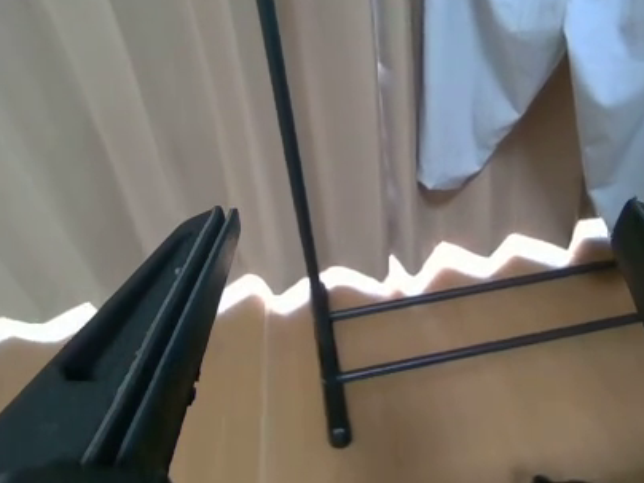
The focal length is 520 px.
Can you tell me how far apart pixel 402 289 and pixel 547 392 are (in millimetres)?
383

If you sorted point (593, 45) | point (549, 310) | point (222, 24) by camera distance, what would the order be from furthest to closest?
point (549, 310) > point (222, 24) > point (593, 45)

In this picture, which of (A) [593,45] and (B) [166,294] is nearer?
(B) [166,294]

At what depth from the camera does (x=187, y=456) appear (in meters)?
0.942

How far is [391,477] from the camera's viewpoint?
84.1 cm

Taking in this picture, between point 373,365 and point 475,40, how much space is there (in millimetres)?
615

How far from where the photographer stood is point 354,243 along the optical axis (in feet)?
3.720

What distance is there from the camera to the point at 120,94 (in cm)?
90.8

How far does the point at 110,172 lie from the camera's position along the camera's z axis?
1038mm

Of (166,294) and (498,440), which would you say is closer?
(166,294)

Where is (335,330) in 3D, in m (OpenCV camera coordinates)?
(0.031, 0.188, 1.113)

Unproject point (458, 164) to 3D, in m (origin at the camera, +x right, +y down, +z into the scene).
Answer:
(0.262, -0.147, 0.984)

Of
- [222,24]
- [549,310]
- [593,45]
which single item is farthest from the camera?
[549,310]

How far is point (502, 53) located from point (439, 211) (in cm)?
38.5

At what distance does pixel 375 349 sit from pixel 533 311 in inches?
13.43

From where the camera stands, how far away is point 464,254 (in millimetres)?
1170

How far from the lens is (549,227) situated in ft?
3.690

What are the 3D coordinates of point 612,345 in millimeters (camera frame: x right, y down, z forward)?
(565, 202, 957)

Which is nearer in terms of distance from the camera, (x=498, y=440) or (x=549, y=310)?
(x=498, y=440)

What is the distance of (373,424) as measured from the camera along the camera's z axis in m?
0.925

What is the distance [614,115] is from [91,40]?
790mm

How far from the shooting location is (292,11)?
0.874 m

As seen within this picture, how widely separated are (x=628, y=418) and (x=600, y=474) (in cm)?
12.4
